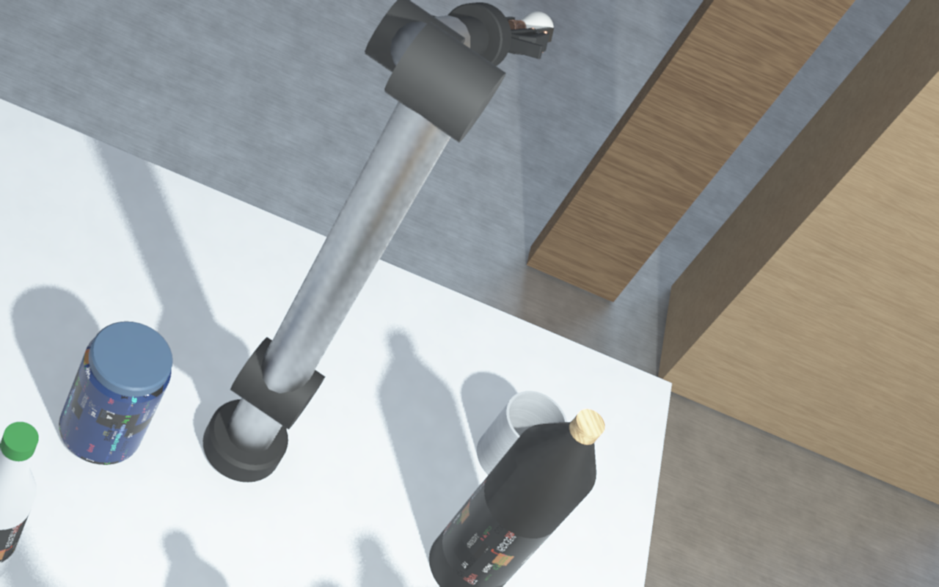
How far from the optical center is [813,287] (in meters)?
2.81

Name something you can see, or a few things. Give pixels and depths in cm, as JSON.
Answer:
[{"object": "jar", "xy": [116, 392], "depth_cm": 157.1}]

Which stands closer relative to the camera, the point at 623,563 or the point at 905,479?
the point at 623,563

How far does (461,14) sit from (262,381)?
0.42m

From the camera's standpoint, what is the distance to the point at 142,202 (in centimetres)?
188.9

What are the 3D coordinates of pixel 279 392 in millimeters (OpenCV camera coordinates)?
(-187, 97, 1619)

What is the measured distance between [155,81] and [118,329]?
1.52 metres

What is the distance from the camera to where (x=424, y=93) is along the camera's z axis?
126.0 cm

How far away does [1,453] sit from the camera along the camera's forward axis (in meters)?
1.41

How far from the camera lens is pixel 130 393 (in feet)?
5.15

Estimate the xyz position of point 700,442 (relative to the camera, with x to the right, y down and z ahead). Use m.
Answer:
(0.431, 0.277, 3.053)

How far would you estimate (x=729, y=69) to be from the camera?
8.820 ft

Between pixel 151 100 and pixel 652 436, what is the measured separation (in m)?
1.41

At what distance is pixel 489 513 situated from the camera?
5.380 ft

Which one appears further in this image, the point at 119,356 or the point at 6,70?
the point at 6,70

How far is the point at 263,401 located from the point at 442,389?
0.33 metres

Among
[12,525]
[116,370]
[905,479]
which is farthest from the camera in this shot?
[905,479]

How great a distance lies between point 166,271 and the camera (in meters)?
1.85
